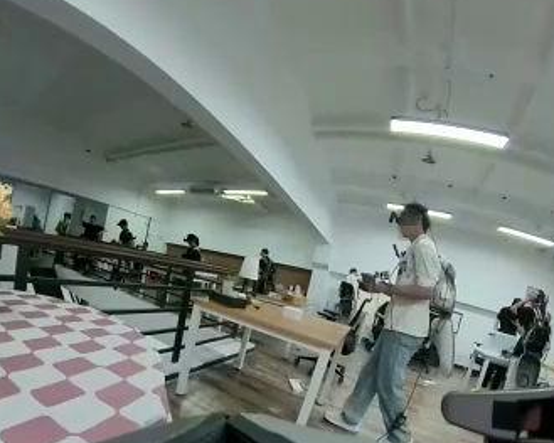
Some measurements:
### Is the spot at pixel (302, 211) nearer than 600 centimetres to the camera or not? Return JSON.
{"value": true}

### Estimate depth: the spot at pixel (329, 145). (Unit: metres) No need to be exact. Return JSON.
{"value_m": 4.69}

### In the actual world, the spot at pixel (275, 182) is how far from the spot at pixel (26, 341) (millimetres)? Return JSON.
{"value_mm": 3106}

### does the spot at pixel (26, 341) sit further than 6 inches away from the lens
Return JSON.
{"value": true}

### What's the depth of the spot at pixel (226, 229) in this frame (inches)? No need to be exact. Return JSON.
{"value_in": 246}

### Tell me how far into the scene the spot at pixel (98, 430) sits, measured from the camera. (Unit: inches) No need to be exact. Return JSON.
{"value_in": 9}

